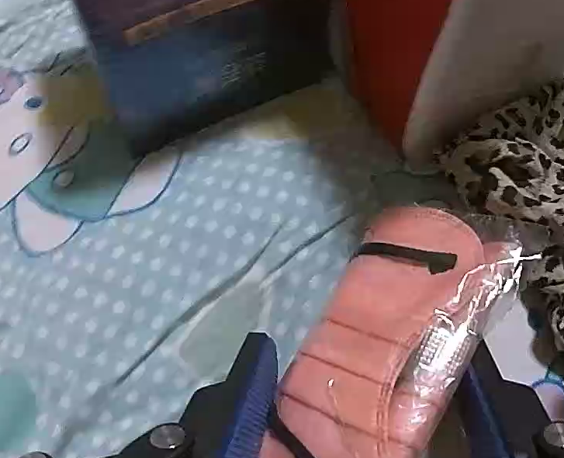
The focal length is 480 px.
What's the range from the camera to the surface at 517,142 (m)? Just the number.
0.131
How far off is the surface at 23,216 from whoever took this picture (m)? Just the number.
0.133
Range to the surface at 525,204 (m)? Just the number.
0.122
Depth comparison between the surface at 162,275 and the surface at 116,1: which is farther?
surface at 162,275
